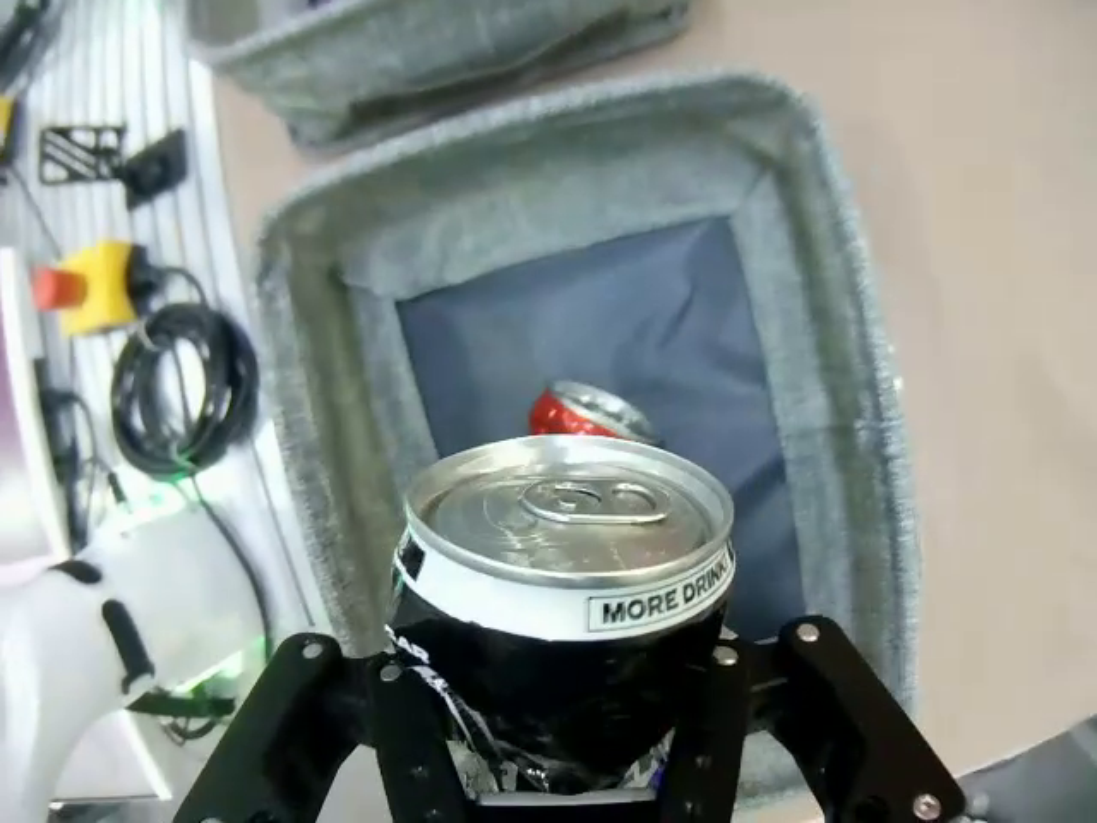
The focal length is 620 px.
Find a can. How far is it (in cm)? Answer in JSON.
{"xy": [566, 564], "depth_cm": 10.2}
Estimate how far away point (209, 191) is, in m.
0.461
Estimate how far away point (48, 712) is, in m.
0.264
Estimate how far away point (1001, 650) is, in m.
0.269
